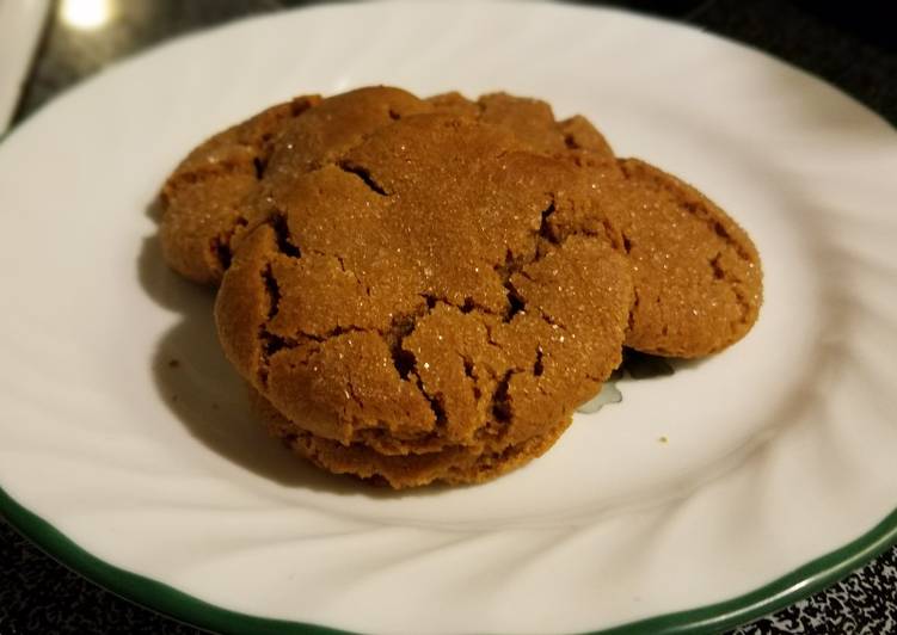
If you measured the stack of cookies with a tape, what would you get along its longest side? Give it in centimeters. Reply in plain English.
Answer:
12.0 centimeters, roughly.
